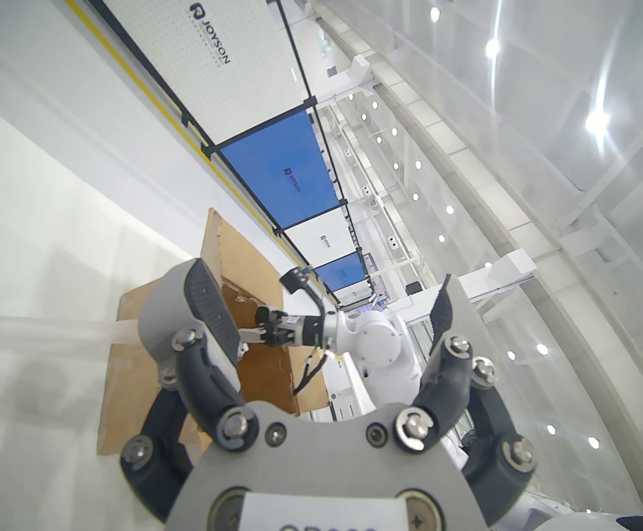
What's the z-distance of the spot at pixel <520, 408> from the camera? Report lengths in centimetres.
522.6 cm.

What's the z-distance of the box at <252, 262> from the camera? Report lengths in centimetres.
55.4 cm.

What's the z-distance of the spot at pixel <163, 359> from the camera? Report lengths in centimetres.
8.1 cm.

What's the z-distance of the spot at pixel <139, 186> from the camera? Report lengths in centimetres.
133.5 cm.

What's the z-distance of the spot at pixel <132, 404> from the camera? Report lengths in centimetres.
29.1 cm.

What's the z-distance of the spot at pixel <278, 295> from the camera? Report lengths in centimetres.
64.2 cm.

